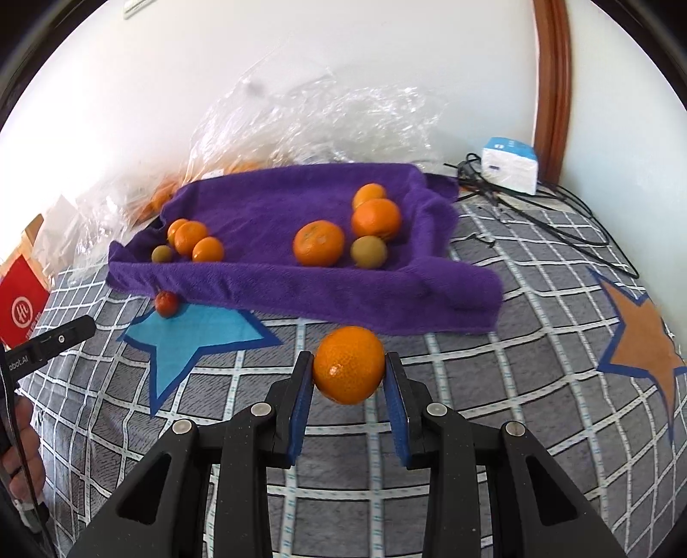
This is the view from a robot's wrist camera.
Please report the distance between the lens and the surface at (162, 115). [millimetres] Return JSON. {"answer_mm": 341}
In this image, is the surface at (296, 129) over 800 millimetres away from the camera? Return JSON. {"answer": false}
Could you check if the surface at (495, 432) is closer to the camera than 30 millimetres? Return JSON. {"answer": false}
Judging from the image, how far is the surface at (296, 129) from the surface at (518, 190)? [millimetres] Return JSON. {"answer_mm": 357}
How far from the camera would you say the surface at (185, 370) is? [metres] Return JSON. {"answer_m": 0.159}
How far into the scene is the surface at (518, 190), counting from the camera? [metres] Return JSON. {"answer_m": 0.311}
